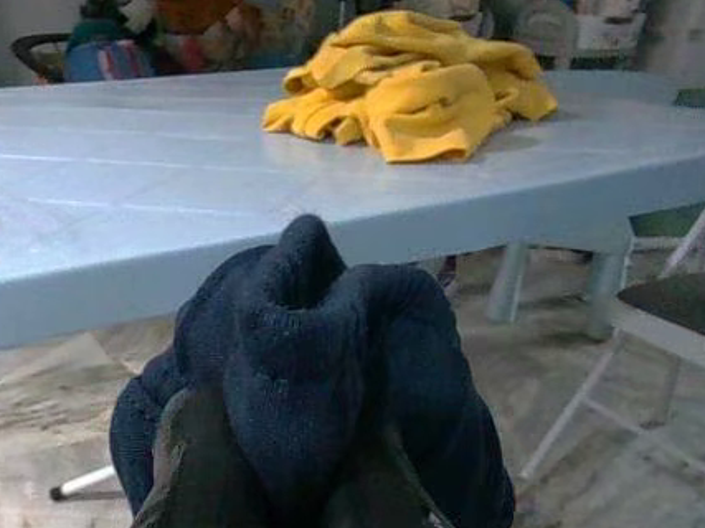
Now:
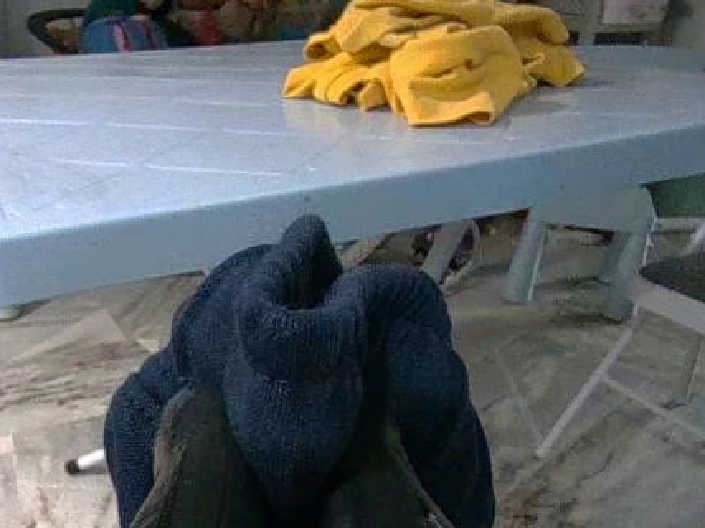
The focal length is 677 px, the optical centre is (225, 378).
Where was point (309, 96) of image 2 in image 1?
[287, 131]
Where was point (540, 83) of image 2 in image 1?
[515, 117]
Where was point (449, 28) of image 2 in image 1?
[423, 66]
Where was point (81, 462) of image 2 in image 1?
[66, 488]
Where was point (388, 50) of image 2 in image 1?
[364, 87]
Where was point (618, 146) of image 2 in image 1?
[590, 183]
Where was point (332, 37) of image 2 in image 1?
[309, 72]
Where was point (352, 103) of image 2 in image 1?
[330, 137]
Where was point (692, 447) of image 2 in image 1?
[674, 467]
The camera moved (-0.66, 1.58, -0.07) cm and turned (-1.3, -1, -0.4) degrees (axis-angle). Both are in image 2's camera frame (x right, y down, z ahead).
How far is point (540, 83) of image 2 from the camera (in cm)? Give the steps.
Match in image 1: (515, 117)
Lens distortion: small
Corrected for the turn = (515, 117) rotated by (1.3, 1, 0.4) degrees = (534, 99)
Disparity in y = 99 - 83 = 16 px
Pixels from centre = 99 - 378 = -279 px
Depth = (focal length * move down - pixels from centre * move ahead) / disparity = (677 * 1.58 - (-279) * (-0.07)) / 16 = (1069.66 - 19.53) / 16 = 1050.13 / 16 = 65.6 cm
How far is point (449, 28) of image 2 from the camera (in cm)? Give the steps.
Match in image 1: (423, 66)
Lens distortion: small
Corrected for the turn = (423, 66) rotated by (1.3, 1, 0.4) degrees = (440, 47)
Disparity in y = 47 - 28 = 19 px
Pixels from centre = 47 - 378 = -331 px
Depth = (focal length * move down - pixels from centre * move ahead) / disparity = (677 * 1.58 - (-331) * (-0.07)) / 19 = (1069.66 - 23.17) / 19 = 1046.49 / 19 = 55.1 cm
